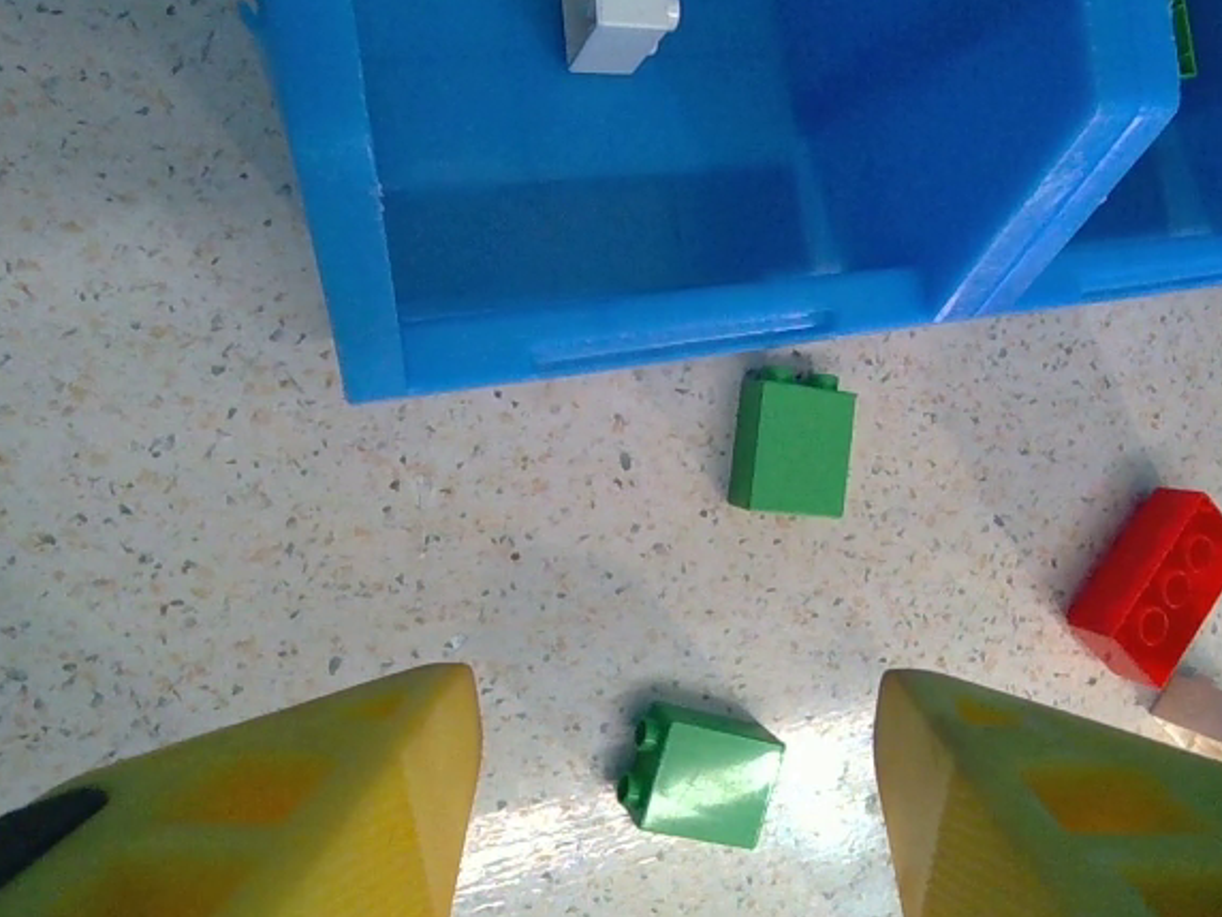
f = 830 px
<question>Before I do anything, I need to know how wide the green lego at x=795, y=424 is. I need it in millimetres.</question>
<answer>35 millimetres</answer>
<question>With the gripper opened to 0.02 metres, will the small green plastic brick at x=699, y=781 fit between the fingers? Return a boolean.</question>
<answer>false</answer>
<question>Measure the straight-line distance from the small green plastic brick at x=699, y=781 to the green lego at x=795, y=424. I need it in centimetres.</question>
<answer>10.5 centimetres</answer>
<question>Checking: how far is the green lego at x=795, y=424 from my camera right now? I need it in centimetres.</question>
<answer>24.5 centimetres</answer>
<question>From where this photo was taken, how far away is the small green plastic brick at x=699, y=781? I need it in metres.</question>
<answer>0.235 metres</answer>
